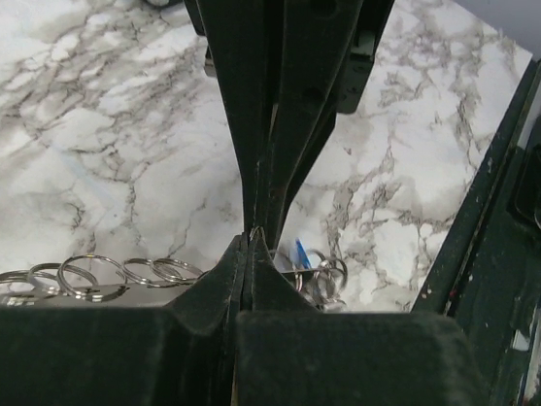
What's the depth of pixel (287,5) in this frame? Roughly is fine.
10 cm.
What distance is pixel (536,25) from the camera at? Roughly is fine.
58 cm.
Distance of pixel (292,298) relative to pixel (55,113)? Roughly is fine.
25 cm.
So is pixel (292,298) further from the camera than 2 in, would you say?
Yes.
